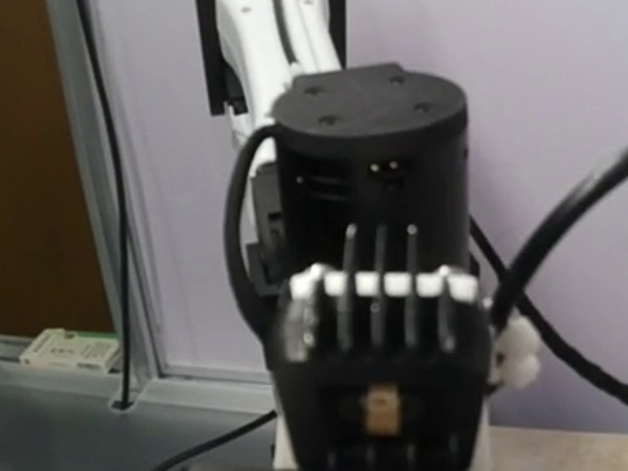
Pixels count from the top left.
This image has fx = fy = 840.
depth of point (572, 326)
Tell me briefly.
The camera is separated from point (572, 326) by 0.689 metres.
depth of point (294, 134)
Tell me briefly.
The camera is separated from point (294, 134) by 0.218 metres.
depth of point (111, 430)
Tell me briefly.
The camera is separated from point (111, 430) by 0.734 metres.
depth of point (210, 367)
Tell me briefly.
The camera is separated from point (210, 367) by 0.805 metres.
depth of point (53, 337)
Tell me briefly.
The camera is separated from point (53, 337) by 0.878 metres.
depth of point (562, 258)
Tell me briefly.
The camera is separated from point (562, 258) by 0.665 metres.
